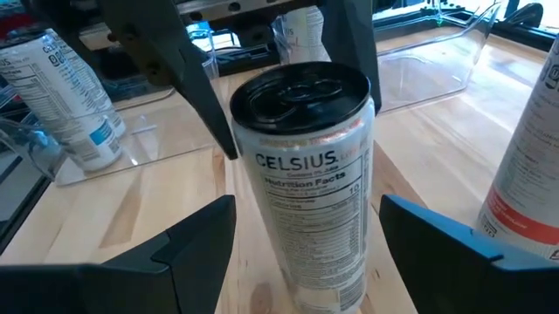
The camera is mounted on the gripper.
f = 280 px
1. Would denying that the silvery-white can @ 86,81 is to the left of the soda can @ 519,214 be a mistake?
yes
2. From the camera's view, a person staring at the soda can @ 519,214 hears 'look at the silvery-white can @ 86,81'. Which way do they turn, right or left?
left
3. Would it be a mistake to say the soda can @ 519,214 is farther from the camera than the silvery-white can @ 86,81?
yes
